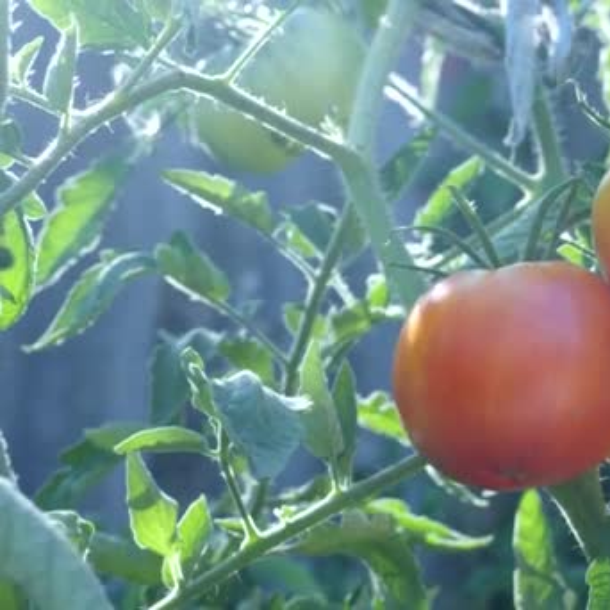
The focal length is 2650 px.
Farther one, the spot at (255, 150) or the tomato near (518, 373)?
That would be the spot at (255, 150).
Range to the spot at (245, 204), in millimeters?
It's roughly 1014mm from the lens.
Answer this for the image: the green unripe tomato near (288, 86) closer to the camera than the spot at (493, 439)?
No
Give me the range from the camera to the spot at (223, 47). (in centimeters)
103.6cm.
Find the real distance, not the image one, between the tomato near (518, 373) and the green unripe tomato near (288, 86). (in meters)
I'd say 0.285m.
